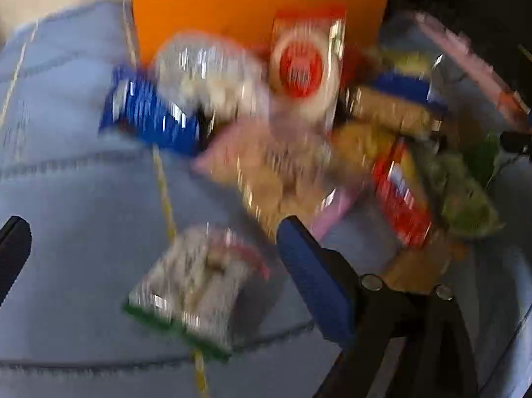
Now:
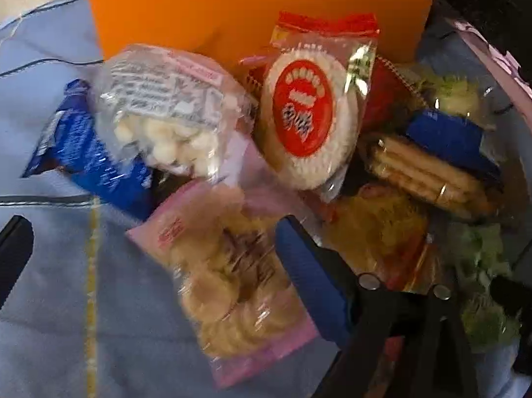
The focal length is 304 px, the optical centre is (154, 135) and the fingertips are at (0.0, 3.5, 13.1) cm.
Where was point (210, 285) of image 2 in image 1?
[264, 185]
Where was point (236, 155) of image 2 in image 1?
[264, 99]
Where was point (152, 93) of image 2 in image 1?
[209, 59]
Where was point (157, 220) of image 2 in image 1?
[215, 149]
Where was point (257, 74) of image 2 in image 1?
[262, 56]
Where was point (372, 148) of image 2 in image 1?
[350, 94]
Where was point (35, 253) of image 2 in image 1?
[111, 200]
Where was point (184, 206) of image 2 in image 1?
[235, 135]
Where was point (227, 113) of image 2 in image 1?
[253, 74]
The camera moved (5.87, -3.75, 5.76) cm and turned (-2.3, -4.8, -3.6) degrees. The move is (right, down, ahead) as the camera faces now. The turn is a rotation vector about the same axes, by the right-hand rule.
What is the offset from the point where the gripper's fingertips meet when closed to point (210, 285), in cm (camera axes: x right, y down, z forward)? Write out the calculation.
In image 1: (264, 185)
Lens distortion: too large to triangulate
Depth by eye ≈ 11.7 cm
Right of the camera ≈ 2.4 cm
Down from the camera ≈ 6.4 cm
Offset = (right, down, depth) − fingertips = (2.4, 6.4, 11.7) − (0.0, 3.5, 13.1) = (2.4, 2.9, -1.4) cm
Between the fingers? no
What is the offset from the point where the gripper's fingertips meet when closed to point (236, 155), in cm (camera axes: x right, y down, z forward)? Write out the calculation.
In image 1: (264, 99)
Lens distortion: too large to triangulate
Depth by eye ≈ 13.9 cm
Right of the camera ≈ 3.9 cm
Down from the camera ≈ 0.9 cm
Offset = (right, down, depth) − fingertips = (3.9, 0.9, 13.9) − (0.0, 3.5, 13.1) = (3.9, -2.6, 0.8) cm
Between the fingers? no
